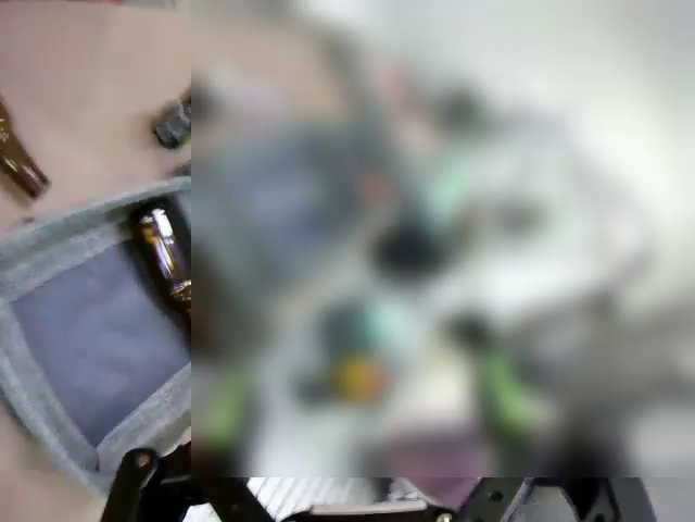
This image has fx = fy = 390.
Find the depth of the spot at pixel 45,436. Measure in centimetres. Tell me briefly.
About 21.4 centimetres.
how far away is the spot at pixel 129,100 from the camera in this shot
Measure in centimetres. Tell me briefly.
44.1 centimetres from the camera.
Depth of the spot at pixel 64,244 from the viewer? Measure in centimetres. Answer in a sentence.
I'd say 32.2 centimetres.
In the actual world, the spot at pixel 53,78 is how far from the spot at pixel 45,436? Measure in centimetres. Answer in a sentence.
That's roughly 39.6 centimetres.
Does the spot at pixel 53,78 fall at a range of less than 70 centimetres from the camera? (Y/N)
Y.
